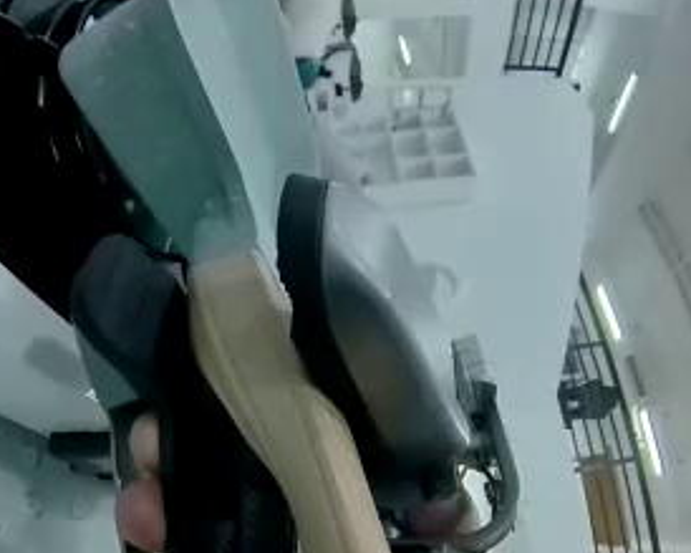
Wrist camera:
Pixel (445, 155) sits 300 cm from the camera.
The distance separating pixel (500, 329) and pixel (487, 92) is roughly 222 cm.
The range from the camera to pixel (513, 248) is 262 cm.
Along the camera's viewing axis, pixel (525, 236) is 265 cm out.
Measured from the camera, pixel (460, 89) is 332 cm away.
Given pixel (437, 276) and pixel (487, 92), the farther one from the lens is pixel (487, 92).
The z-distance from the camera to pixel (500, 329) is 242 cm.
